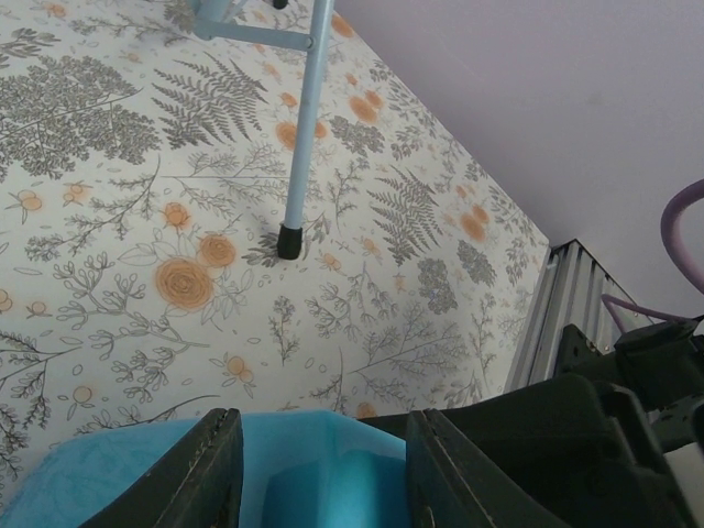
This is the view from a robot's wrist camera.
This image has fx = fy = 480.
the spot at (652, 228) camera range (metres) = 0.711
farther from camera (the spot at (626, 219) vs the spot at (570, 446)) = spot at (626, 219)
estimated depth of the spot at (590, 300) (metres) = 0.684
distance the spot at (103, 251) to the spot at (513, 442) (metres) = 0.260
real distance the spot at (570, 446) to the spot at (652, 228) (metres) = 0.686
